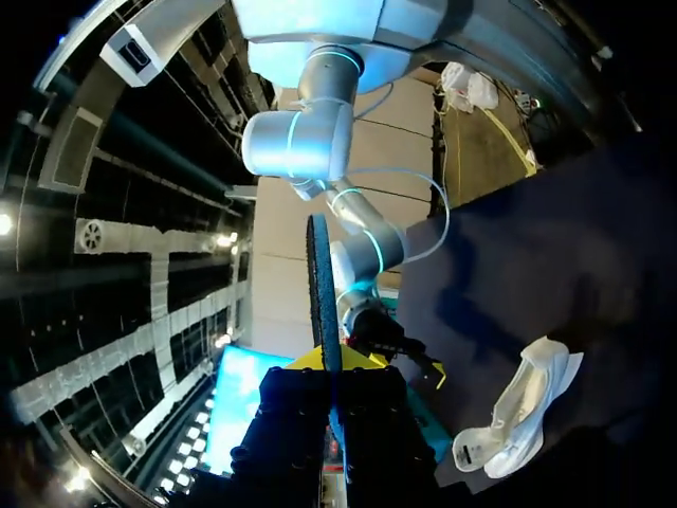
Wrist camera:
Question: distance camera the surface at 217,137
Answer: 5.85 meters

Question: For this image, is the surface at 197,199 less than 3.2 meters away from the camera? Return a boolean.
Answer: false

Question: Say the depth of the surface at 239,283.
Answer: 8.19 meters

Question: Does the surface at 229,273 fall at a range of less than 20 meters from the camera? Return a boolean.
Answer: true

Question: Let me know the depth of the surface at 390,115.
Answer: 2.08 meters

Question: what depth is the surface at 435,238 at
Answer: 0.75 meters

